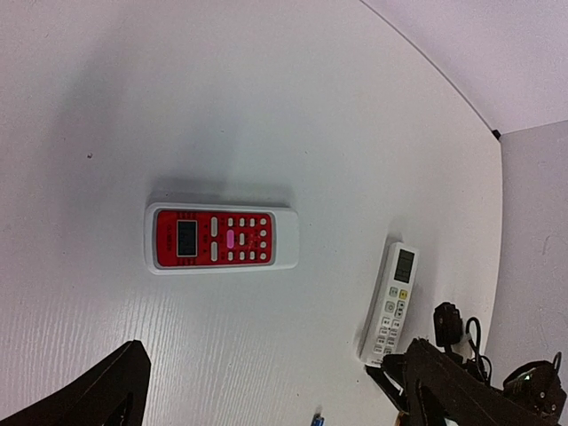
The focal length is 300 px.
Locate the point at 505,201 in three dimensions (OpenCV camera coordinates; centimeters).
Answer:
(56.3, -1.7, 59.5)

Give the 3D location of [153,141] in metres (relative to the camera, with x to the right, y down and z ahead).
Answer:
(-0.099, -0.054, 0.229)

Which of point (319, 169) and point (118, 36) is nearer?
point (118, 36)

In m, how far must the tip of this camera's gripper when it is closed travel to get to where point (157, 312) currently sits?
0.159

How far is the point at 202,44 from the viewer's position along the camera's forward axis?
25.5cm

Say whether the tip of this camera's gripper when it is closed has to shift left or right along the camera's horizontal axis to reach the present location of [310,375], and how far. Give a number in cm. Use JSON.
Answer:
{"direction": "right", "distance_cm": 3.6}

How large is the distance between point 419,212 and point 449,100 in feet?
0.863

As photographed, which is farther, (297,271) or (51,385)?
(297,271)

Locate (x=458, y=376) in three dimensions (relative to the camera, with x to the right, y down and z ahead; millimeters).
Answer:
(50, 46, 63)

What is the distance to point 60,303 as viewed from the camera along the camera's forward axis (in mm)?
181

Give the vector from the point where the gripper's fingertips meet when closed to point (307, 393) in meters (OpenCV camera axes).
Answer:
(0.034, 0.144, 0.186)

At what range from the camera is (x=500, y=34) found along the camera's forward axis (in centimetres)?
37.4

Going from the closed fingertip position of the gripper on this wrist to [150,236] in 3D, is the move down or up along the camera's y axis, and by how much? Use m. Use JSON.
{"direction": "up", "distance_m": 0.032}

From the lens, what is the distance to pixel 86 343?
18.6 centimetres

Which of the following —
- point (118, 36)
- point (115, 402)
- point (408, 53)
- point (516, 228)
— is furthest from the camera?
point (516, 228)

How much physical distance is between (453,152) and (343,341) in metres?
0.380

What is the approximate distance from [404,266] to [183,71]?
32.7cm

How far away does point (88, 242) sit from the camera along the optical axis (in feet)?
0.645

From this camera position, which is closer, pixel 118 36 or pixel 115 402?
pixel 115 402

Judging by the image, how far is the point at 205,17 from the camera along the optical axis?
258mm

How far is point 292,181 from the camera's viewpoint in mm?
290

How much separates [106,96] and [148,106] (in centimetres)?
3.8

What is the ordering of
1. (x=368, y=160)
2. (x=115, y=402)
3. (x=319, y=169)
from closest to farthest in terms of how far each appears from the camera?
1. (x=115, y=402)
2. (x=319, y=169)
3. (x=368, y=160)

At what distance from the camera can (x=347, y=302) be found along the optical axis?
0.313 m

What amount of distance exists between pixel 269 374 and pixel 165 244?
16.0 cm

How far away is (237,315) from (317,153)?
178 mm

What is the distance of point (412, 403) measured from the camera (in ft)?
0.267
